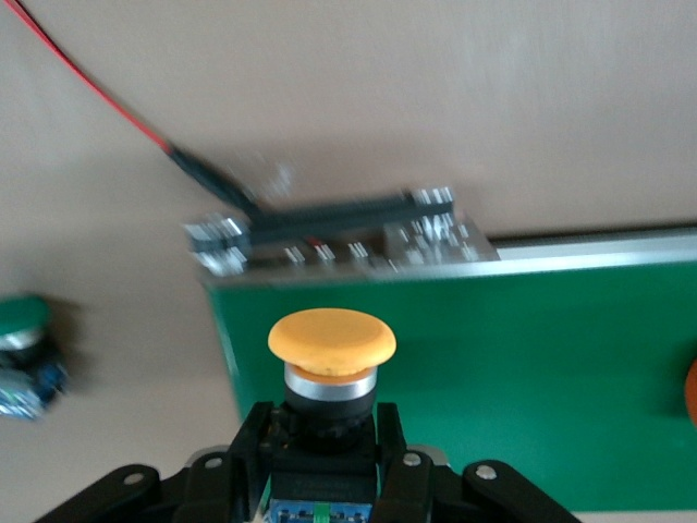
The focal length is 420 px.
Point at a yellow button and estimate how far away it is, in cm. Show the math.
Location: (330, 342)
Edge pixels: (268, 342), (395, 342)
Size in the image = 395 - 268 = 127 px
True size ≈ 4.2 cm
Depth = focal length · true size / size in the image = 420 · 4.2 / 127 = 13.9 cm
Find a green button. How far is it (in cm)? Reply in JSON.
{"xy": [23, 313], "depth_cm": 26.4}
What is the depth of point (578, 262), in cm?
17.8
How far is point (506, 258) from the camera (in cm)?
18.3
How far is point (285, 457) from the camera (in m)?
0.128
